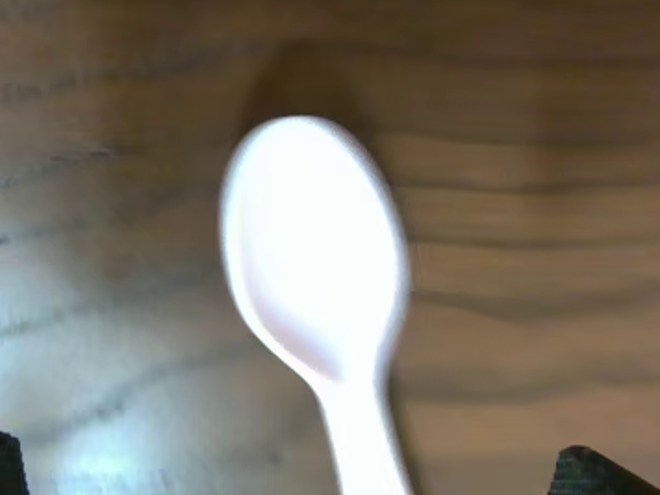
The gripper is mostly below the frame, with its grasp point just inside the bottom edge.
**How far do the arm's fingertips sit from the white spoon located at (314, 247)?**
4.8 cm

